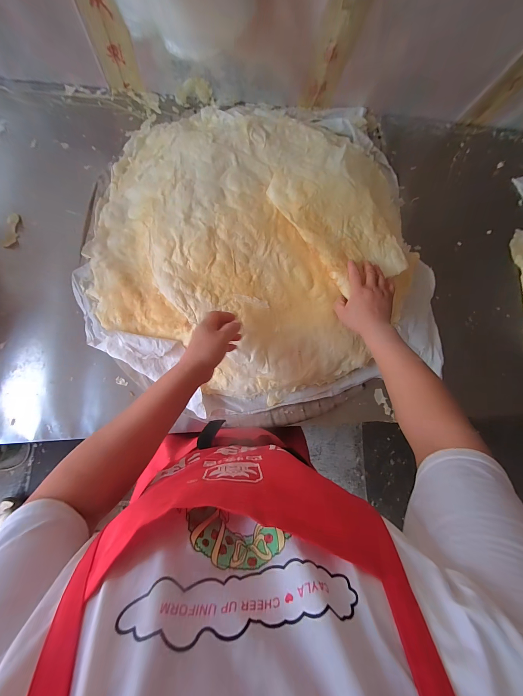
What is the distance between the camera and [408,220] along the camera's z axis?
0.675 metres

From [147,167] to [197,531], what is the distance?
67.3cm

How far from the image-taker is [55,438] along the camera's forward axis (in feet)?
1.822

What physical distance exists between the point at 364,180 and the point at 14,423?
3.019ft

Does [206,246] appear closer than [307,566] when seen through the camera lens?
No

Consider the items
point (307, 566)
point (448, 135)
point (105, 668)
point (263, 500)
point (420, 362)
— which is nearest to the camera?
point (105, 668)

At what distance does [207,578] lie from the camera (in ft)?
0.579

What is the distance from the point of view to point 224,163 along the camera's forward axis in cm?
54.9

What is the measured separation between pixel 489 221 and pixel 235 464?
912 millimetres

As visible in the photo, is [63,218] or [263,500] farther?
[63,218]

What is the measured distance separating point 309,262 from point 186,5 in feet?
1.500

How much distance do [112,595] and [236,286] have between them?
0.480 metres

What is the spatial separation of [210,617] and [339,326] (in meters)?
0.488

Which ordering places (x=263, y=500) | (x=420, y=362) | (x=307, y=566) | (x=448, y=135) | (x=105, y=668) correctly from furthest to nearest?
1. (x=448, y=135)
2. (x=420, y=362)
3. (x=263, y=500)
4. (x=307, y=566)
5. (x=105, y=668)

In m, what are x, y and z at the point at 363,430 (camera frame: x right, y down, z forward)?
(0.595, 0.482, 1.515)

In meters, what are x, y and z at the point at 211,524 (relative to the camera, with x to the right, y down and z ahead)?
(-0.040, 0.141, 0.209)

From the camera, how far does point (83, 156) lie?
1.980ft

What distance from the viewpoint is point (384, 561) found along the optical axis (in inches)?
7.72

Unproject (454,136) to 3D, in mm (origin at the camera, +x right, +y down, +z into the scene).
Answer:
(531, -584, 718)

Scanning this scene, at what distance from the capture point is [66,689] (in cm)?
12.7

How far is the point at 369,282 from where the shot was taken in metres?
0.505

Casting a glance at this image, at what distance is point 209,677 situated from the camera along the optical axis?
0.445 ft

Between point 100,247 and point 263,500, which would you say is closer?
point 263,500
